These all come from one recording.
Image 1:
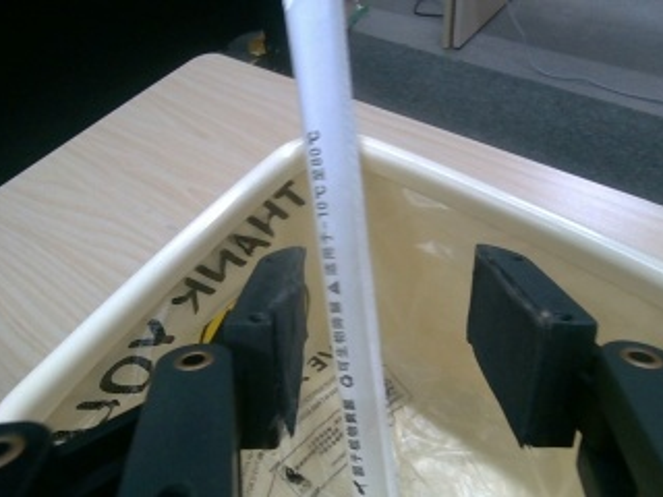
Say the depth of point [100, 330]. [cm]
About 13.4 cm.
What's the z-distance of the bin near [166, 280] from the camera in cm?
About 14.5 cm.
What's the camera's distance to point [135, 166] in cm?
About 40.8 cm.
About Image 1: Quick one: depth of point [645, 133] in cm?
About 122.4 cm.
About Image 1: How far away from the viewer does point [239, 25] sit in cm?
About 145.6 cm.
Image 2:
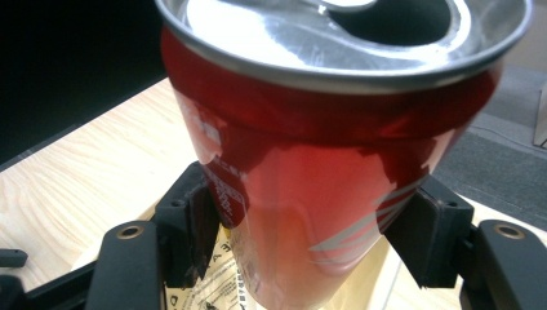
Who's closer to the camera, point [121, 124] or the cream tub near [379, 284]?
The cream tub near [379, 284].
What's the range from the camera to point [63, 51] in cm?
About 88.6 cm.
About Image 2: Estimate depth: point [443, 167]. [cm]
About 122.4 cm.
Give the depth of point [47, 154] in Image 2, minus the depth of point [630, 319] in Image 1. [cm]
30.1 cm.
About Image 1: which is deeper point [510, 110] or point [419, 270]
Point [510, 110].
